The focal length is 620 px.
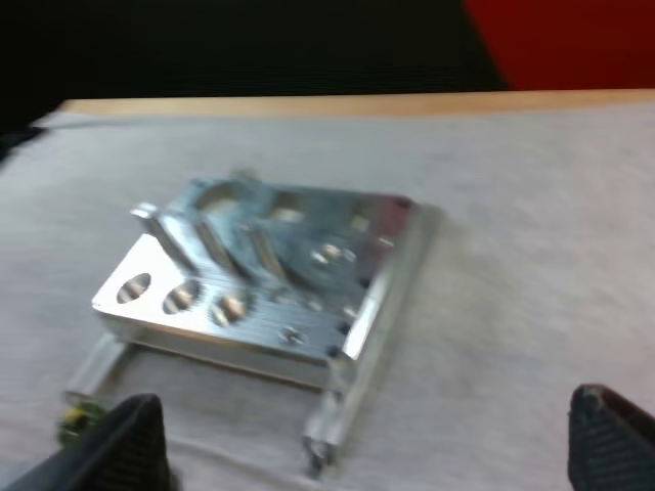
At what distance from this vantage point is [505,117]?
68.2 cm

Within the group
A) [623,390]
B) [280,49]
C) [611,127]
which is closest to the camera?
[623,390]

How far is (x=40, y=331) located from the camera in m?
0.611

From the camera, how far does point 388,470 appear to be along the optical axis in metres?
0.432

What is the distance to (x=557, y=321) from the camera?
48.4cm

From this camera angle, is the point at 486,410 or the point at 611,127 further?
the point at 611,127

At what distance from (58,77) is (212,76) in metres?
0.404

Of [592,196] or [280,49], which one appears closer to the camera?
[592,196]

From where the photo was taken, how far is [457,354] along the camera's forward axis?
0.484 meters

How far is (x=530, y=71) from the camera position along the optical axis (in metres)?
1.007

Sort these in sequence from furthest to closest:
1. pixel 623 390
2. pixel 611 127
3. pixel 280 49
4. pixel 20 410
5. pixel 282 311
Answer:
pixel 280 49 > pixel 611 127 > pixel 20 410 > pixel 282 311 > pixel 623 390

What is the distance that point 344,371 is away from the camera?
444 millimetres

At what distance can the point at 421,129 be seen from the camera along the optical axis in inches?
27.66

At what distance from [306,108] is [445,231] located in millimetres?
302

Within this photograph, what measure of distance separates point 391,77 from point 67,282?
2.225 feet

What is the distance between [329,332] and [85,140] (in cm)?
57.2

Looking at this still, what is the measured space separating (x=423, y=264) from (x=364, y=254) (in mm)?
74

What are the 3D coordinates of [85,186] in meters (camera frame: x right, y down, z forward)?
(-0.310, -0.086, 0.779)

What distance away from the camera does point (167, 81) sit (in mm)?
1295

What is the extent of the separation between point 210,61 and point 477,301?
891mm

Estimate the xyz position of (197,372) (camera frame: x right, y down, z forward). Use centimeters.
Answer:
(-11.8, 10.0, 53.2)

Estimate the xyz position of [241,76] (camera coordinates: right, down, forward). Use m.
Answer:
(-0.183, -0.349, 1.215)
